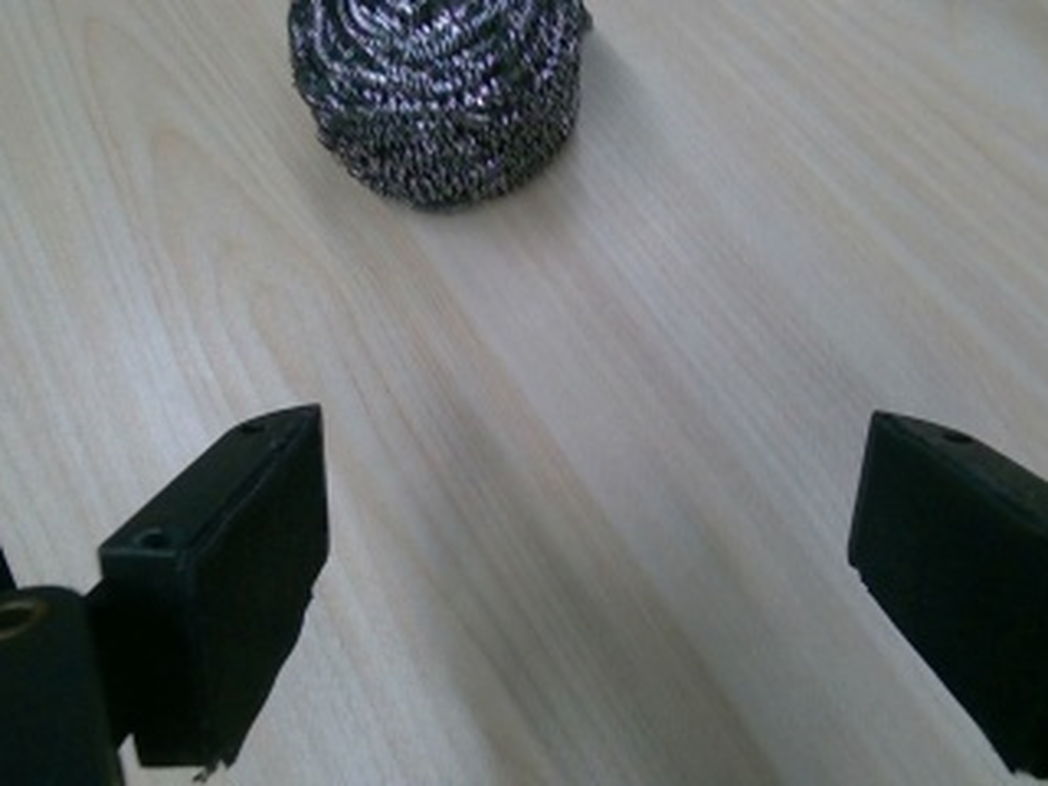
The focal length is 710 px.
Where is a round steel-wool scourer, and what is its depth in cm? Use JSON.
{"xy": [437, 80], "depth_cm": 12.6}
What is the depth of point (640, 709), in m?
0.128
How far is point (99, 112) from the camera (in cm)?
17.3
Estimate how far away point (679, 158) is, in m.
0.158
